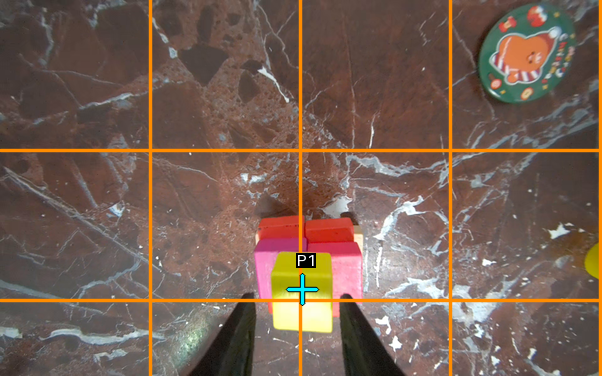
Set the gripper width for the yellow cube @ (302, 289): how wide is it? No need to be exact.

It's about 1 in across.

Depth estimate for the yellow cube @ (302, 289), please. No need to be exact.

4 in from the camera.

